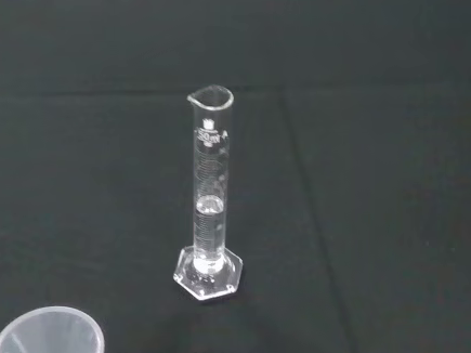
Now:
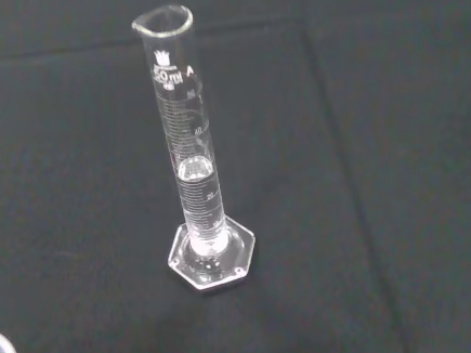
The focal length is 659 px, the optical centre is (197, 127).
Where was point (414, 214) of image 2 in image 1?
[363, 254]
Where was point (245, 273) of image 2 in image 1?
[234, 290]
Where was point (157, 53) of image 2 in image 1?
[205, 120]
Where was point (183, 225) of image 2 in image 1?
[187, 248]
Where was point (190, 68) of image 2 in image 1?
[225, 132]
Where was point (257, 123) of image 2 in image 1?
[242, 171]
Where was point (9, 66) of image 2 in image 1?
[29, 102]
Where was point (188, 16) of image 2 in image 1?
[230, 97]
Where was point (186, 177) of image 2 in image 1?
[202, 210]
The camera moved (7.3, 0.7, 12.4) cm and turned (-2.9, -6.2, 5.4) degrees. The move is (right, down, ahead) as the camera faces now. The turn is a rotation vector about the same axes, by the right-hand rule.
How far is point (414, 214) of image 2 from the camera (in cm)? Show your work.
Match in image 1: (363, 254)
Lens distortion: small
Without the rotation = (363, 254) rotated by (2.9, 6.2, -5.4) degrees = (450, 204)
Disparity in x = 450 - 414 = 36 px
Pixels from centre = 450 - 197 = 253 px
Depth = (focal length * move right - pixels from centre * move ahead) / disparity = (659 * 7.3 - 253 * 12.4) / 36 = (4810.7 - 3137.2) / 36 = 1673.5 / 36 = 46.5 cm
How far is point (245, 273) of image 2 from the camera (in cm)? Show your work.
Match in image 1: (234, 290)
Lens distortion: small
Without the rotation = (234, 290) rotated by (2.9, 6.2, -5.4) degrees = (319, 249)
Disparity in x = 319 - 245 = 74 px
Pixels from centre = 319 - 197 = 122 px
Depth = (focal length * move right - pixels from centre * move ahead) / disparity = (659 * 7.3 - 122 * 12.4) / 74 = (4810.7 - 1512.8) / 74 = 3297.9 / 74 = 44.6 cm
